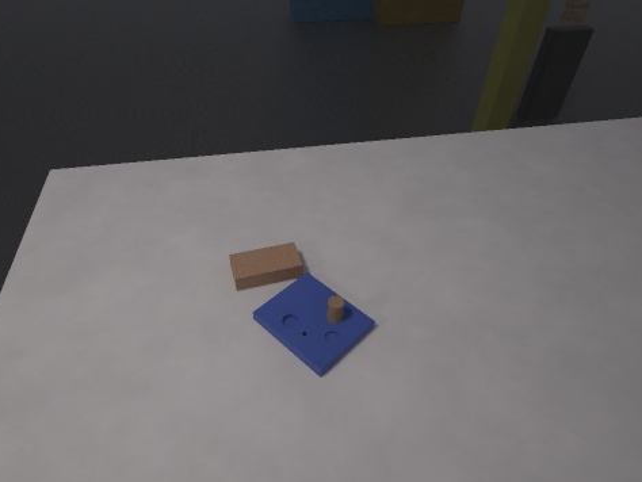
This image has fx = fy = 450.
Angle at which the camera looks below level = 43 degrees
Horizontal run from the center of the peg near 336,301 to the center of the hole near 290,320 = 4.5 cm
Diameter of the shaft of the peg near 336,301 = 1.6 cm
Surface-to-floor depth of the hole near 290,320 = 0.5 cm
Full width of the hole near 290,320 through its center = 1.7 cm
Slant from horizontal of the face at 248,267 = 1 degree
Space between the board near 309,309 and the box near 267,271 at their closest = 0.5 cm
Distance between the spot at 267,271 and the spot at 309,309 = 6.5 cm
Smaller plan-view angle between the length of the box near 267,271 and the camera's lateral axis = 18 degrees
